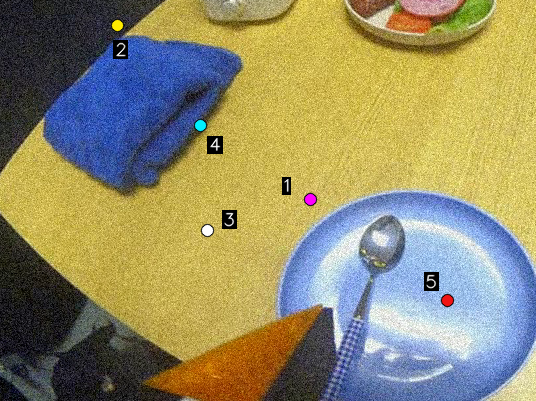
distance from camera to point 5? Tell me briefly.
Roughly 30.9 cm.

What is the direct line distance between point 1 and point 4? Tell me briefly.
Estimated: 16.0 cm.

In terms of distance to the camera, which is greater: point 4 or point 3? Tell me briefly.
Point 4 is the farther one.

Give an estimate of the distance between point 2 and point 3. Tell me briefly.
approx 89.9 cm

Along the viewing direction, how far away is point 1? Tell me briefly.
It's 38.9 cm away.

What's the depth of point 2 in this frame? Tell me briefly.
About 102.2 cm from the camera.

